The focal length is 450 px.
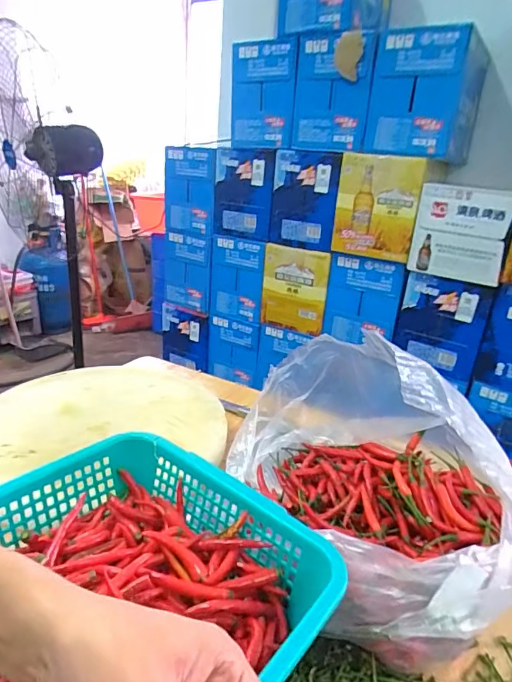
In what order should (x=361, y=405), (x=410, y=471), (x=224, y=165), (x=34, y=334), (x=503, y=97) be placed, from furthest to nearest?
(x=34, y=334) > (x=224, y=165) > (x=503, y=97) > (x=361, y=405) > (x=410, y=471)

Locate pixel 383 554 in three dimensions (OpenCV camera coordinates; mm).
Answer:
(108, 181, 383)

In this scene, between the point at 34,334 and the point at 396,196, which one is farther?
the point at 34,334

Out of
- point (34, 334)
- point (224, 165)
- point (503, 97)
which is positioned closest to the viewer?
point (503, 97)

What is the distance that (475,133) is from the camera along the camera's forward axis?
131.3 cm

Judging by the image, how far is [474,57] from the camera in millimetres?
1105

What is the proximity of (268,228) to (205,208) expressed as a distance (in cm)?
33.0

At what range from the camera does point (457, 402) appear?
490 millimetres

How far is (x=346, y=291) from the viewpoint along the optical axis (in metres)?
1.39

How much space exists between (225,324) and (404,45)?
999 mm

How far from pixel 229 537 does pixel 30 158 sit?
143.2 cm

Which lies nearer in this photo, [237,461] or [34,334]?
[237,461]

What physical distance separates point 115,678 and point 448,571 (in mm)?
286

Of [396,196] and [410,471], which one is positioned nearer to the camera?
[410,471]

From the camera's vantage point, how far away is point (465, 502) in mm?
511

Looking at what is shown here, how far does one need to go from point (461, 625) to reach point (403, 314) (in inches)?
40.29

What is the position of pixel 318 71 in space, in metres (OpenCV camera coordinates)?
(0.171, -0.738, 1.241)

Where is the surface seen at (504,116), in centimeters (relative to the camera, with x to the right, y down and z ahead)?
(67.2, -60.8, 122.9)

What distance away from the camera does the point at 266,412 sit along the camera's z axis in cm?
60.4

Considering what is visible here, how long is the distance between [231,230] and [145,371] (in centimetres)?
82.6

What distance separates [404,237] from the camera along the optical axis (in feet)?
4.07

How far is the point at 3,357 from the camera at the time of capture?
99.05 inches

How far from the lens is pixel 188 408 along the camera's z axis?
717 millimetres
